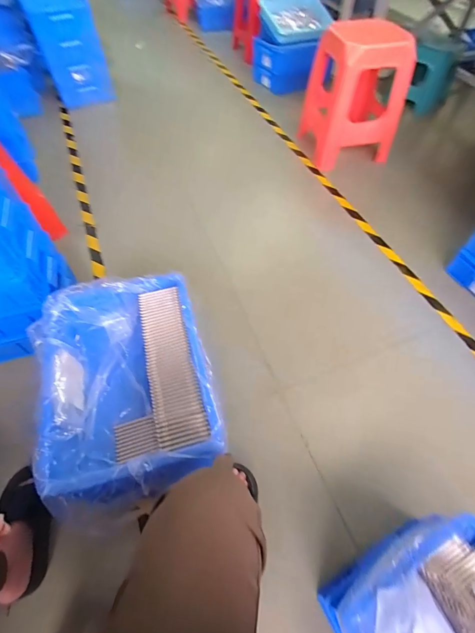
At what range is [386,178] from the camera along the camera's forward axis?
172.0cm

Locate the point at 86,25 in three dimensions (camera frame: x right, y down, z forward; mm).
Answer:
(-769, -1481, 1614)

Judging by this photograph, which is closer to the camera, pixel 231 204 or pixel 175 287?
pixel 175 287

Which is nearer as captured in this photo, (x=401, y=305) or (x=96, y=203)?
(x=401, y=305)

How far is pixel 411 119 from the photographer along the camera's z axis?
1677 mm

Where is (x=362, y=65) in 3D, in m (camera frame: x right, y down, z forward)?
(0.465, -0.932, 1.178)

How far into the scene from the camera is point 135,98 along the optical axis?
1803mm

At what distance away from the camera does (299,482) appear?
816mm

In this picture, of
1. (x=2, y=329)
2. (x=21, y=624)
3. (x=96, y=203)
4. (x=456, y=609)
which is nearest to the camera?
(x=456, y=609)

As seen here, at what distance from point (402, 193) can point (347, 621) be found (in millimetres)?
1794

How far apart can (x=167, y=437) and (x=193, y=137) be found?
6.733 ft

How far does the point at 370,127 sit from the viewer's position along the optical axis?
1.390 m

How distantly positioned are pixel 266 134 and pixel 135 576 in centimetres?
228.3

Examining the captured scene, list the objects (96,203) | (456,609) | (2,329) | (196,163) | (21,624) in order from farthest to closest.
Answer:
(196,163) > (96,203) > (2,329) > (21,624) > (456,609)

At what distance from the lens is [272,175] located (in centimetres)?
216.6

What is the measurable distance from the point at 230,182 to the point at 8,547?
2.210m

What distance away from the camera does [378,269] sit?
111.3 cm

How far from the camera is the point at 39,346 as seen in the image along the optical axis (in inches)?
25.32

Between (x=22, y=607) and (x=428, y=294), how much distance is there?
53.08 inches

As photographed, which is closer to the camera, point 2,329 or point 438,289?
point 2,329

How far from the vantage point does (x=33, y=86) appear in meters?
1.655

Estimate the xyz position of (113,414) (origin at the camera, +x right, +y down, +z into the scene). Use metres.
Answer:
(-0.261, 0.207, 0.671)

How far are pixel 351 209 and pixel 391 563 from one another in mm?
1163
